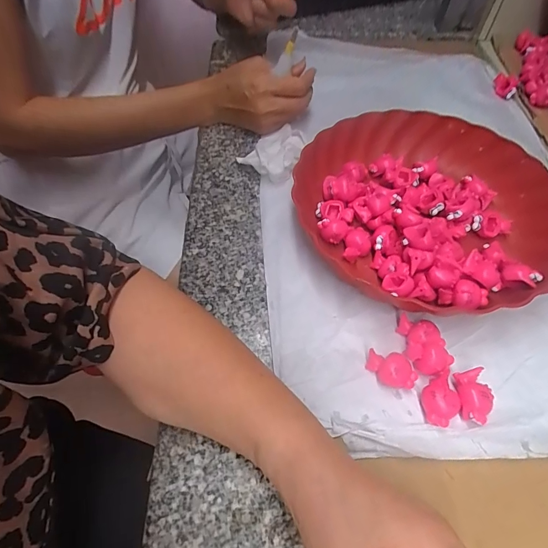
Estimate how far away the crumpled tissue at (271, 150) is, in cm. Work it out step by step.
Endpoints: (290, 124), (261, 175)
Real size ~ 6.7 cm
Apparent size = sqrt((290 - 261)**2 + (175 - 124)**2) = 59 px
Focal length ~ 380 px
Depth = focal length * real size / apparent size = 380 * 6.7 / 59 = 43.2 cm
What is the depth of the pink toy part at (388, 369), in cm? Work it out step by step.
Endpoints: (365, 366), (417, 376)
Real size ~ 4.0 cm
Apparent size = sqrt((417 - 365)**2 + (376 - 366)**2) = 53 px
Depth = focal length * real size / apparent size = 380 * 4.0 / 53 = 28.7 cm
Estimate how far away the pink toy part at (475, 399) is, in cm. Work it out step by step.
Endpoints: (469, 369), (482, 425)
Real size ~ 4.1 cm
Apparent size = sqrt((482 - 469)**2 + (425 - 369)**2) = 57 px
Depth = focal length * real size / apparent size = 380 * 4.1 / 57 = 27.3 cm
